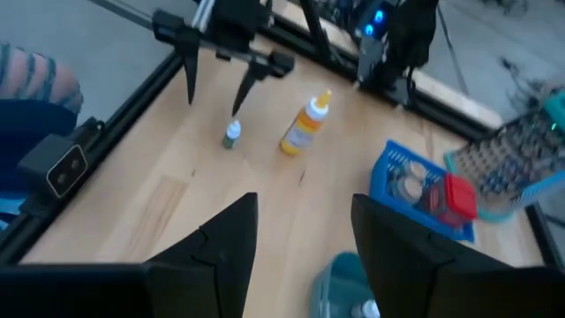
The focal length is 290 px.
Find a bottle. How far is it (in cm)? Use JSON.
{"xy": [306, 124], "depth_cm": 38.0}
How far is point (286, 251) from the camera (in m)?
0.348
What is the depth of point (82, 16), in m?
1.537
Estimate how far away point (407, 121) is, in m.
0.603
